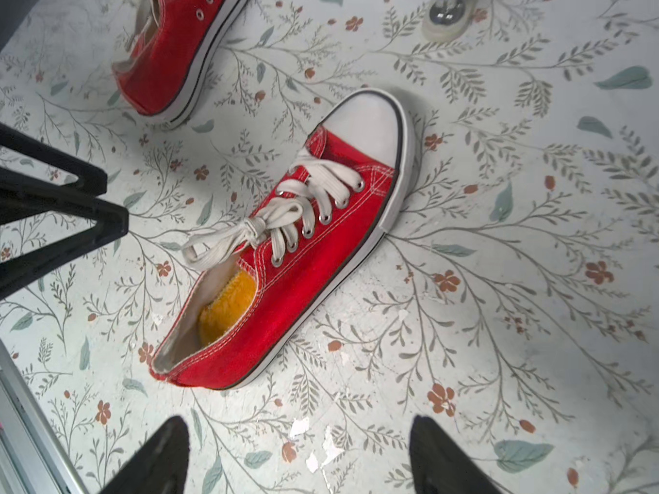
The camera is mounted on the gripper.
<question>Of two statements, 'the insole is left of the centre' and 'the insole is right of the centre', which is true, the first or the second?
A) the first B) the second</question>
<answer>A</answer>
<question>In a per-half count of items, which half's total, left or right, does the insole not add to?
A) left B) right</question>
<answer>B</answer>
